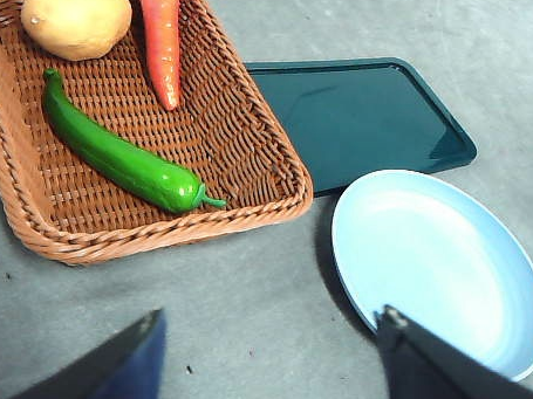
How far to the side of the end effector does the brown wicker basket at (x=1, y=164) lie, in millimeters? It's 150 millimeters left.
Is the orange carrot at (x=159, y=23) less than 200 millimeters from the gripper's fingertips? Nope.
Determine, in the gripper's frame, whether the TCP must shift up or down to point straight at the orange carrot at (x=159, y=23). Go up.
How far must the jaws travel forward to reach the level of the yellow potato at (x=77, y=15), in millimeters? Approximately 312 millimeters.
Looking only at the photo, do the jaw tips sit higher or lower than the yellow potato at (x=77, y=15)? The jaw tips are lower in the photo.
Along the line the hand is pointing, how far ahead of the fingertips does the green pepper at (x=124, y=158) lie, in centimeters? It's 24.2 centimeters.
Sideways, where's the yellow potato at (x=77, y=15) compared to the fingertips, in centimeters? 14.4 centimeters left or so.
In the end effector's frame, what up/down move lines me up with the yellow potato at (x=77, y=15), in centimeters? Move the gripper 7.2 centimeters up.
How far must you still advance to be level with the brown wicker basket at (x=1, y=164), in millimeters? 181 millimeters or so.
